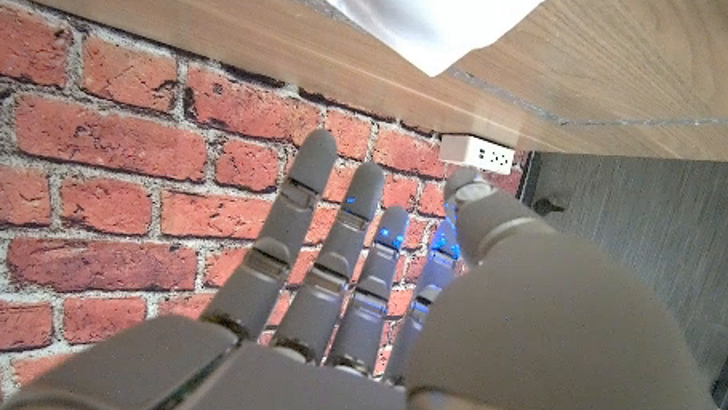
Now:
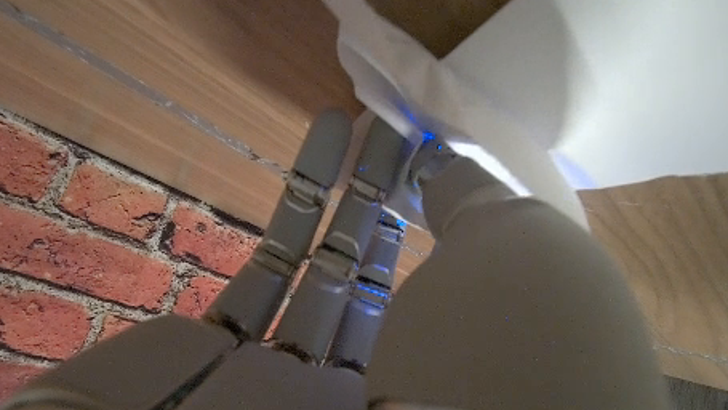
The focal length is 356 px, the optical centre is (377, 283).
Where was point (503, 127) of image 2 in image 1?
out of view
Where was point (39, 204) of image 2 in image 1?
[66, 90]
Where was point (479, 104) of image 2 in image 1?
out of view
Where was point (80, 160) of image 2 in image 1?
[84, 35]
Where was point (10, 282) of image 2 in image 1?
[73, 172]
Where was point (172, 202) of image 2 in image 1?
[182, 65]
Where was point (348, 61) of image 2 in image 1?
out of view
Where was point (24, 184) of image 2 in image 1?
[47, 72]
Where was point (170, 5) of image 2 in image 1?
out of view
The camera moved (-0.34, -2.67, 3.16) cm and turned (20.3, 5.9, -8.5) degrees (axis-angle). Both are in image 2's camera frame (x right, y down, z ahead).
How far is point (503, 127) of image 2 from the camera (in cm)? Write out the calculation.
Same point in image 1: out of view, so can't triangulate
Depth ≈ 10.5 cm
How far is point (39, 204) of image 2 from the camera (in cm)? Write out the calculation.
Same point in image 1: (66, 90)
Lens distortion: small, but non-square pixels can throw off triangulation
Depth ≈ 35.7 cm
